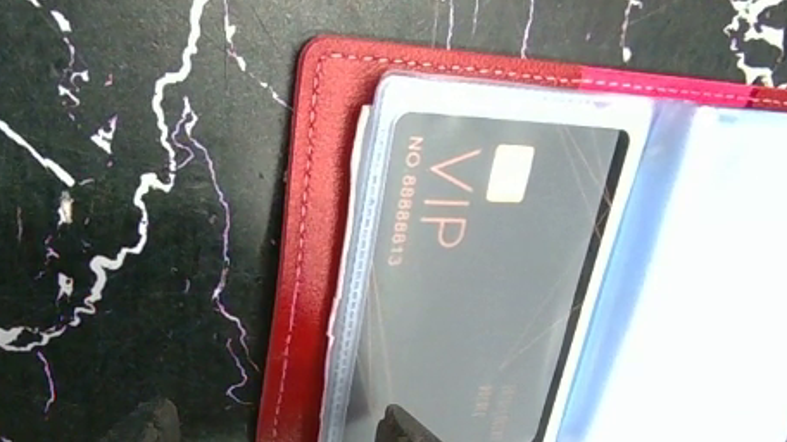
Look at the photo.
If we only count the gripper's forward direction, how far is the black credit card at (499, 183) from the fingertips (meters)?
0.033 metres more.
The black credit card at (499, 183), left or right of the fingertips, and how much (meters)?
Should be 0.044 metres to the right.
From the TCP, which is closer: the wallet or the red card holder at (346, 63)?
Closest is the red card holder.
